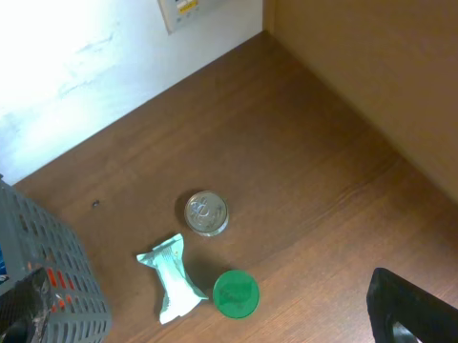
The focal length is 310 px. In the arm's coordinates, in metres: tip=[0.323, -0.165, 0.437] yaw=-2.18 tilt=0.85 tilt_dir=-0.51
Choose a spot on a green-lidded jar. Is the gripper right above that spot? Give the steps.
Green-lidded jar: at (237, 287)
Spot straight below the gripper: (241, 301)
Error right in the image: about -0.005 m
Error up in the image: about 0.018 m
Image right, in the arm's axes = (cos(yaw), sin(yaw)) = (cos(-2.18), sin(-2.18)) = (-0.572, -0.820)
Image up, in the arm's axes = (-sin(yaw), cos(yaw)) = (0.820, -0.572)
Move = error right * image right + error up * image up = -0.005 * (-0.572, -0.820) + 0.018 * (0.820, -0.572) = (0.018, -0.006) m
New position = tip + move = (0.323, -0.165) + (0.018, -0.006) = (0.341, -0.171) m
Length of the move = sqrt(0.018^2 + (-0.006)^2) = 0.019 m
Lined up (within 0.02 m)? 0.019 < 0.02, so yes
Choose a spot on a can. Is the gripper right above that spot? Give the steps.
Can: at (207, 213)
Spot straight below the gripper: (241, 301)
Error right in the image: about -0.056 m
Error up in the image: about 0.140 m
Image right, in the arm's axes = (cos(yaw), sin(yaw)) = (cos(-2.18), sin(-2.18)) = (-0.572, -0.820)
Image up, in the arm's axes = (-sin(yaw), cos(yaw)) = (0.820, -0.572)
Move = error right * image right + error up * image up = -0.056 * (-0.572, -0.820) + 0.140 * (0.820, -0.572) = (0.147, -0.034) m
New position = tip + move = (0.323, -0.165) + (0.147, -0.034) = (0.470, -0.199) m
Length of the move = sqrt(0.147^2 + (-0.034)^2) = 0.151 m
Lined up (within 0.02 m)? 0.151 >= 0.02, so no
